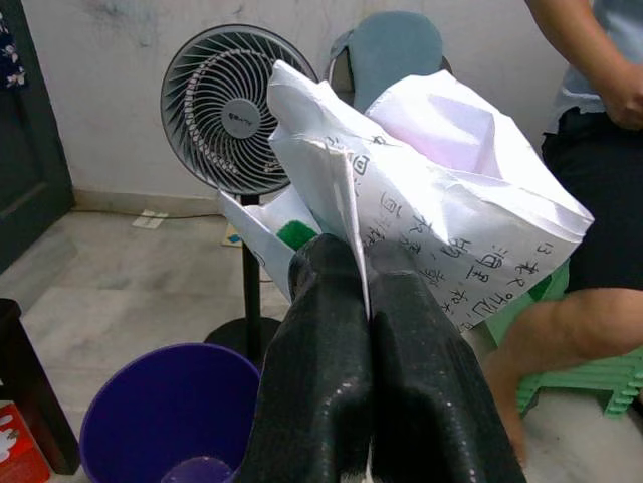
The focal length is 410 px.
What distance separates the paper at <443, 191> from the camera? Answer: I'd estimate 91 mm.
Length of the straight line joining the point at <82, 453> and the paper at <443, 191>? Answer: Estimated: 642 mm.
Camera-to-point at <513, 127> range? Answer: Around 98 mm.
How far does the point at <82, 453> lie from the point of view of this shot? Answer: 546 mm.
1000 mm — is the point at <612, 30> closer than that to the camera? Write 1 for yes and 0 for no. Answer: 1
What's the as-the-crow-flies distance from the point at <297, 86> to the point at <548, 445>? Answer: approx 1064 mm
